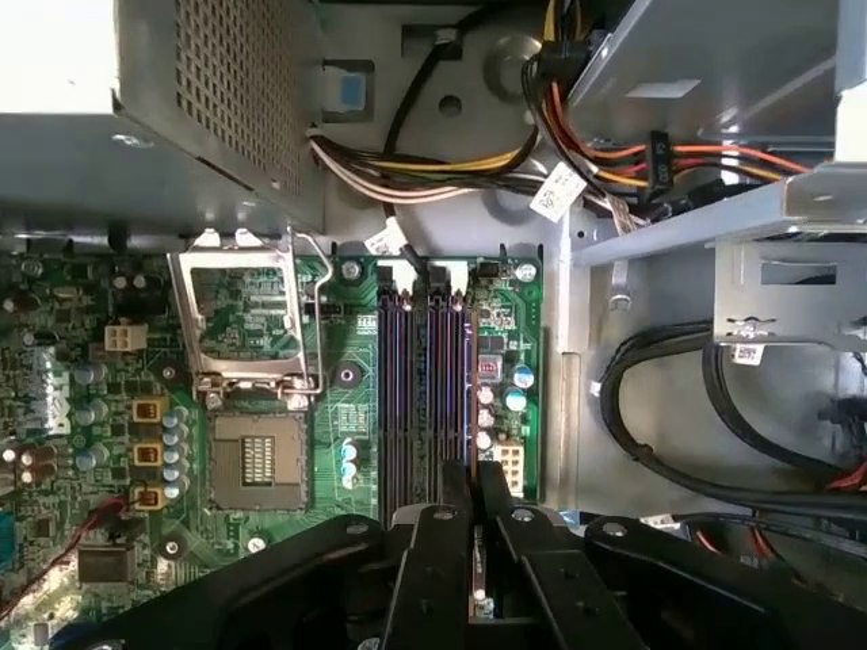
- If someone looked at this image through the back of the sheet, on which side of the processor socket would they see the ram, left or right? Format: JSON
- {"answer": "left"}
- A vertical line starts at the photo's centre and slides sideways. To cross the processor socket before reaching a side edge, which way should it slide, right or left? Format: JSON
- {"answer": "left"}
